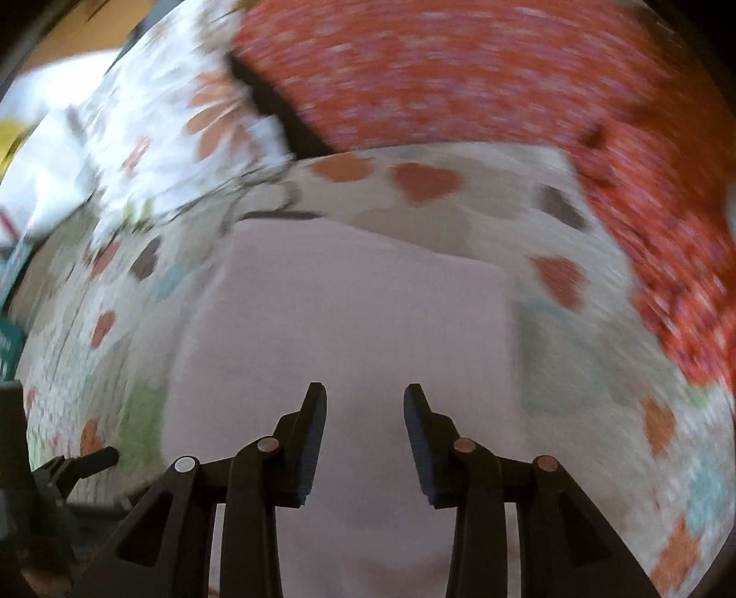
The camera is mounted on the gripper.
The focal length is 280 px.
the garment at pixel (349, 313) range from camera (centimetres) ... 20
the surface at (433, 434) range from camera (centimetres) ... 8
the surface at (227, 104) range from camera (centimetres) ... 28
